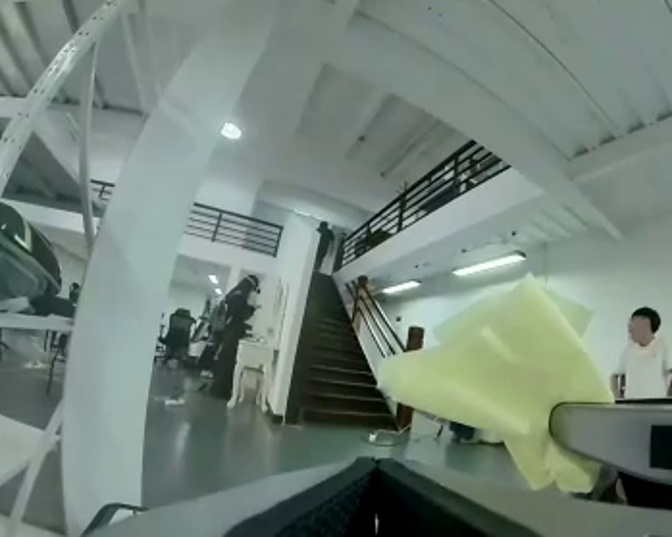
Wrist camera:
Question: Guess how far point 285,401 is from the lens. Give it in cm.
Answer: 277.5

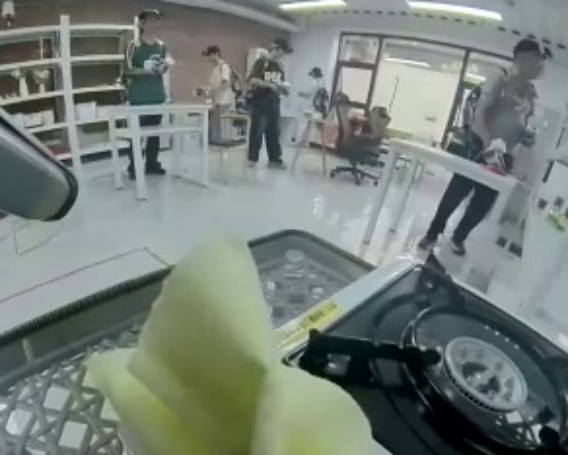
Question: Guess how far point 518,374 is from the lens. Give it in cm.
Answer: 16.9

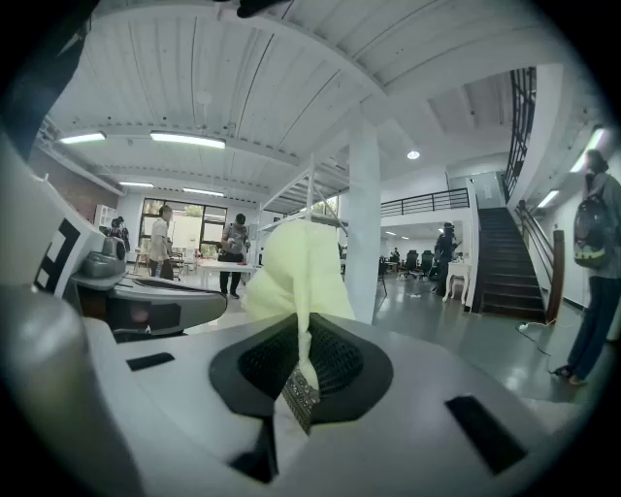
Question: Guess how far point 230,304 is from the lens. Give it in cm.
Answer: 237.0

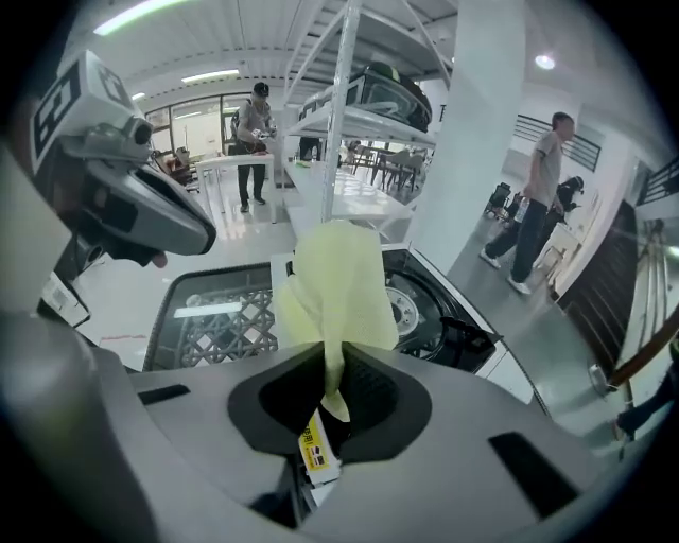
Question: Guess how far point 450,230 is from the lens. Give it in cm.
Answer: 63.0

